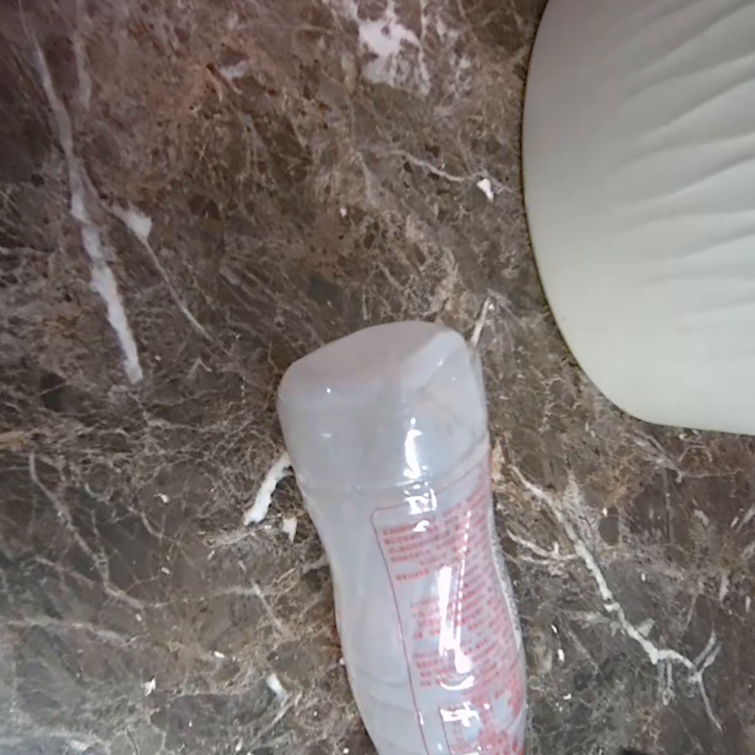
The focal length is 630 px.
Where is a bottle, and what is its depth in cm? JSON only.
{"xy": [381, 401], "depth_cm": 15.3}
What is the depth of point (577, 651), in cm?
28.5
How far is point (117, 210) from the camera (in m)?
0.174
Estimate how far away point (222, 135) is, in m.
0.189
